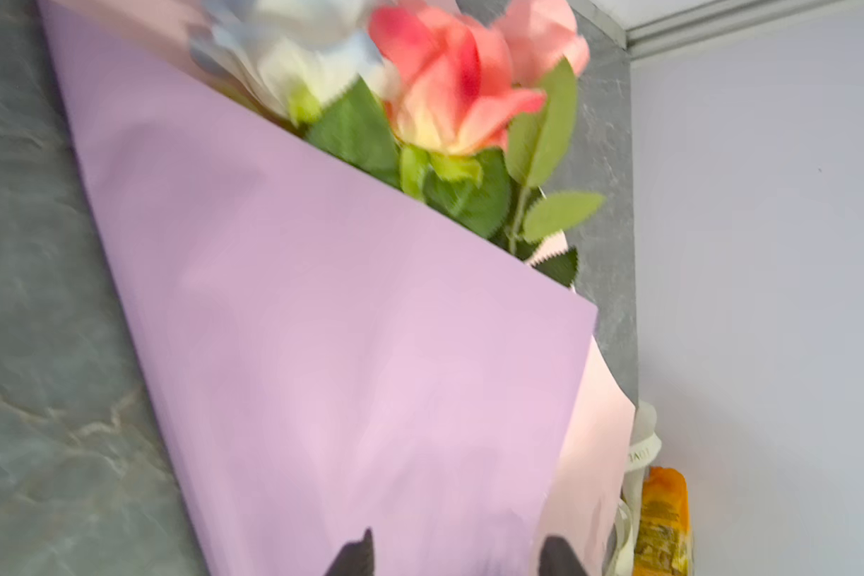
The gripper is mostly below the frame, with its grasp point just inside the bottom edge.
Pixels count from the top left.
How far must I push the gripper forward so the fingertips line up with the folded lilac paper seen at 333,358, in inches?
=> About 3.6 inches, forward only.
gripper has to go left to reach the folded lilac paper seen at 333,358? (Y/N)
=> Y
